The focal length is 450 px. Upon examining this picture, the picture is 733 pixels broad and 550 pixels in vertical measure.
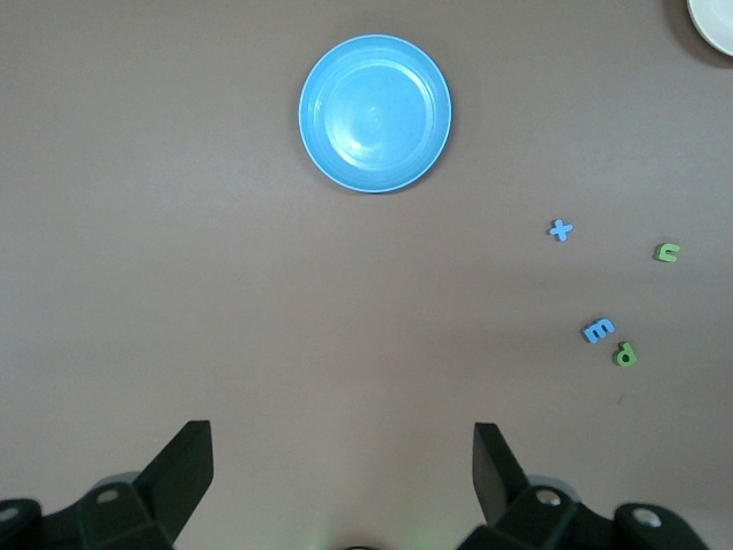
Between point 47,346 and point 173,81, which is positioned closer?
point 173,81

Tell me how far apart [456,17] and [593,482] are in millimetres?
688

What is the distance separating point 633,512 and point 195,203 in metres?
0.636

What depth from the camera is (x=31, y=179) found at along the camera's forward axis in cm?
63.8

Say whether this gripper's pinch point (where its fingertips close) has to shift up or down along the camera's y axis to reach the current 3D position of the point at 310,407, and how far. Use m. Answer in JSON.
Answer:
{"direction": "down", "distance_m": 0.128}

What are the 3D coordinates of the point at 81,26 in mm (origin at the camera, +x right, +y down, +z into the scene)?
(-396, -348, 605)

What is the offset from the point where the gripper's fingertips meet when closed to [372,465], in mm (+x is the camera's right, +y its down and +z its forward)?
(14, 220, 507)

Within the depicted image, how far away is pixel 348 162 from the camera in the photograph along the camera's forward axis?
0.604 meters

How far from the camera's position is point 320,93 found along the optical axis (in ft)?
1.933

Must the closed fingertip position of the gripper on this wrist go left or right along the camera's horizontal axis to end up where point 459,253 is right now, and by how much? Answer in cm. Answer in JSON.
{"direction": "right", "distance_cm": 13.6}

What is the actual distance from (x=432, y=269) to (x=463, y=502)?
36.0 cm

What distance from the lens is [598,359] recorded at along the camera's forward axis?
2.071 ft

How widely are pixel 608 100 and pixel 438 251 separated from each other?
0.982ft

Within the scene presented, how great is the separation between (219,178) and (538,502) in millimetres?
611

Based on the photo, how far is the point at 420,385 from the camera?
2.133 feet

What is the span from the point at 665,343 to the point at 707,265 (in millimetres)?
120

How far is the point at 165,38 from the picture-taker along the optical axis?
23.67 inches

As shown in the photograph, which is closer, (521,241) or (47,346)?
(521,241)

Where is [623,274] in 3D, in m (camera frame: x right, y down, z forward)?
(0.352, -0.008, 0.613)

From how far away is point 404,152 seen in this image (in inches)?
23.54

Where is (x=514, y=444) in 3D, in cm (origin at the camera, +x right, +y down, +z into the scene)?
(21.4, 24.3, 65.5)

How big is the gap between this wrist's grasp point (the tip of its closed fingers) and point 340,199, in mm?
488

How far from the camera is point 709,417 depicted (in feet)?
2.082

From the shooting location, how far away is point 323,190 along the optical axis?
619 mm

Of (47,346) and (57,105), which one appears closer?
(57,105)
